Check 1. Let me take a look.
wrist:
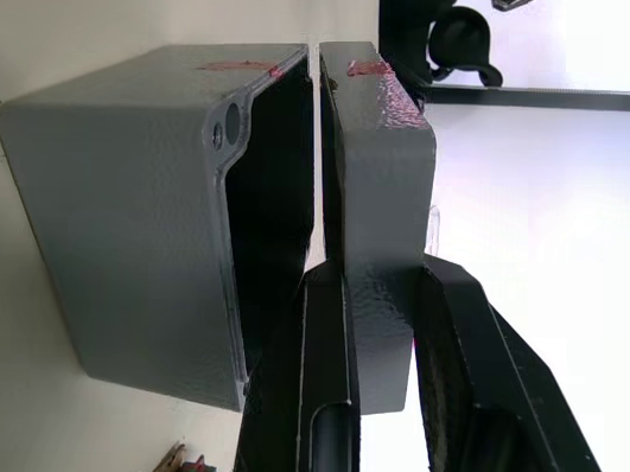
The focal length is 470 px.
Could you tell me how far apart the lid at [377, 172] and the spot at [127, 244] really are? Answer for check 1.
4.7 centimeters
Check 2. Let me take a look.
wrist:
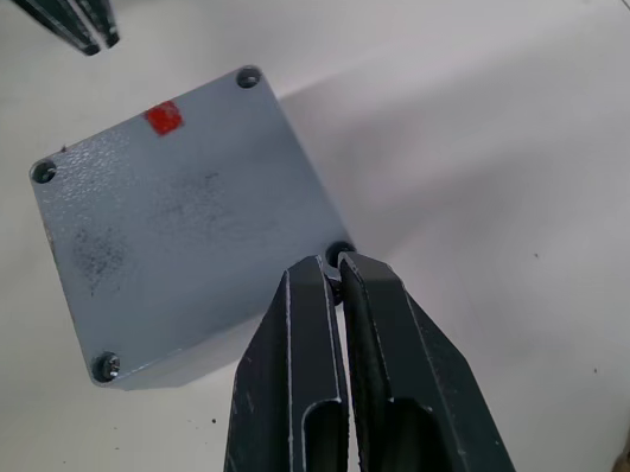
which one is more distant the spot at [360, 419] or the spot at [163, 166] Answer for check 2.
The spot at [163, 166]
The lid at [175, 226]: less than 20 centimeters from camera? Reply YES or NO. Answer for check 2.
YES
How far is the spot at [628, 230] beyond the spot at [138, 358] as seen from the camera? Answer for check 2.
5.4 centimeters
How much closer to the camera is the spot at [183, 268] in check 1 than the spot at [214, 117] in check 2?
5.2 centimeters
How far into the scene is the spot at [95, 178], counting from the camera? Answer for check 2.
13.3 centimeters
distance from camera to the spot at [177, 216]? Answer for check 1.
7.9 centimeters
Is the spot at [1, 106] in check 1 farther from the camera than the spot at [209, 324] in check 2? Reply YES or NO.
NO
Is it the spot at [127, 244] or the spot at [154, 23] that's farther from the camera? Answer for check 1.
The spot at [154, 23]
